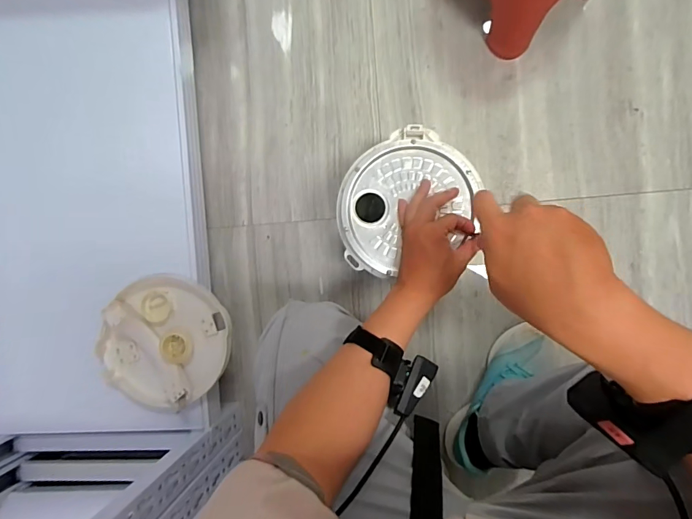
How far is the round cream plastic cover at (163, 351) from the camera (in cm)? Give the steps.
Edge pixels: (163, 274), (163, 409)
Real size ≈ 21.2 cm
Size in the image = 409 − 274 = 135 px
Focal length ≈ 420 px
Depth = focal length × real size / size in the image = 420 × 21.2 / 135 = 66.0 cm
